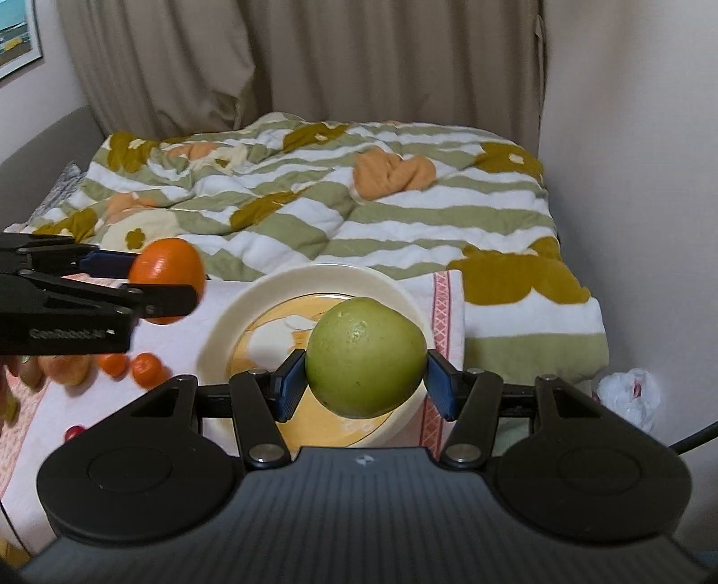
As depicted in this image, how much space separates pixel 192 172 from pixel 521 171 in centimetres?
100.3

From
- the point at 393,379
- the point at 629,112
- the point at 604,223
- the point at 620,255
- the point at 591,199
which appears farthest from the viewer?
the point at 591,199

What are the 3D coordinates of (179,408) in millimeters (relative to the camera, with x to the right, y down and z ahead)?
(-46, 33, 71)

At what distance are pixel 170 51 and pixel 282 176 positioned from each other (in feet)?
2.91

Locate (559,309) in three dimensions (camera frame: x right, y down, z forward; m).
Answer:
(0.266, 0.046, 0.400)

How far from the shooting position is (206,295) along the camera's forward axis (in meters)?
0.36

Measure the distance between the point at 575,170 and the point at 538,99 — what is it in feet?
1.24

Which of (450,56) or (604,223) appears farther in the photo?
(450,56)

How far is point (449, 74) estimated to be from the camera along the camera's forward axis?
1106mm

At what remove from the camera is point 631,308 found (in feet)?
1.78

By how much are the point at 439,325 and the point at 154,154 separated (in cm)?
116.7

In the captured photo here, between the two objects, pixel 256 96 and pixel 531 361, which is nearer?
pixel 531 361

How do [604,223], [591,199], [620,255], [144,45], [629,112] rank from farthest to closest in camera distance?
1. [144,45]
2. [591,199]
3. [604,223]
4. [620,255]
5. [629,112]

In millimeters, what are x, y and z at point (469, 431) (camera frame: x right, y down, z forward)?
(23, 34, 65)

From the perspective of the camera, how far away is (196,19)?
90.0cm

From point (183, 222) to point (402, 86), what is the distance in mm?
948

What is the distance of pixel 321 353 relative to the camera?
0.12 meters

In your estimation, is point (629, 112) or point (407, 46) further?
point (407, 46)

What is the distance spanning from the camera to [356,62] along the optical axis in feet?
3.69

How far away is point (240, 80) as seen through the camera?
42.38 inches

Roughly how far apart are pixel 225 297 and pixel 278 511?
1.151 ft

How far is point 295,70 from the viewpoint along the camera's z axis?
1.16m

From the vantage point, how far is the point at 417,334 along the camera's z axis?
0.13 m
